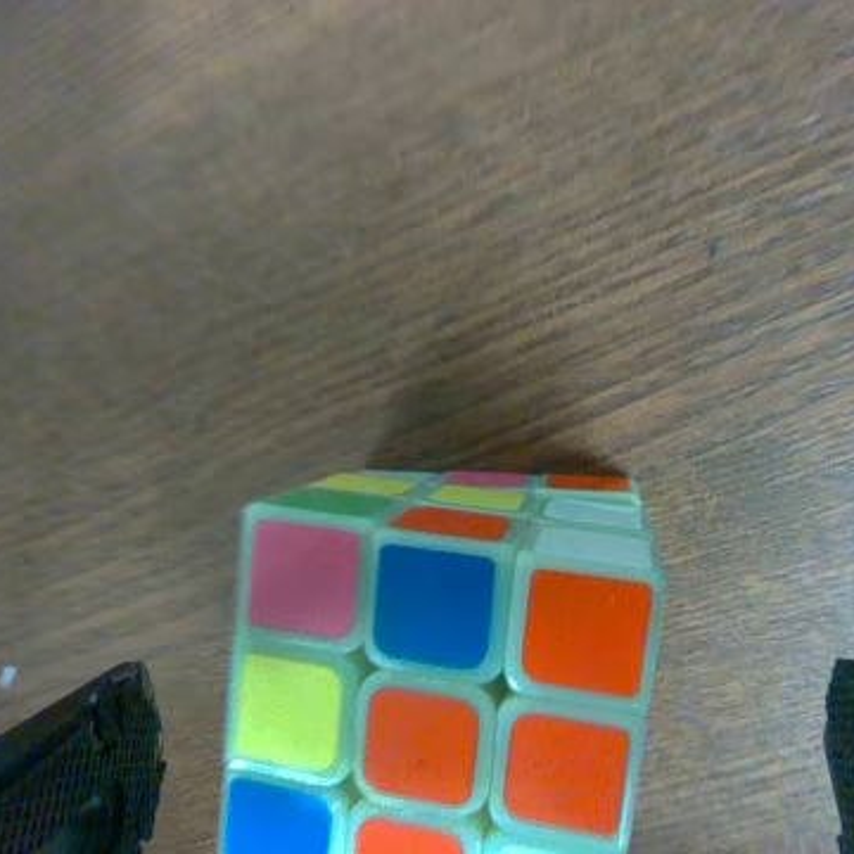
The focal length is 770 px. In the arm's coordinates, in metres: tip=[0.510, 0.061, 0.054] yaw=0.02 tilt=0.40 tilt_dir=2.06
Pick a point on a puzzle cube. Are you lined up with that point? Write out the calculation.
Puzzle cube: at (444, 651)
Where the gripper would land: (477, 693)
Gap right in the image ~ -0.004 m
Gap up in the image ~ 0.005 m
Image right, in the arm's axes = (cos(yaw), sin(yaw)) = (cos(0.02), sin(0.02)) = (1.000, 0.020)
Image up, in the arm's axes = (-sin(yaw), cos(yaw)) = (-0.020, 1.000)
Move = gap right * image right + gap up * image up = -0.004 * (1.000, 0.020) + 0.005 * (-0.020, 1.000) = (-0.004, 0.005) m
Target = tip + move = (0.510, 0.061) + (-0.004, 0.005) = (0.506, 0.066) m
Distance to move = sqrt((-0.004)**2 + 0.005**2) = 0.006 m
Lined up (within 0.02 m)? 0.006 < 0.02, so yes
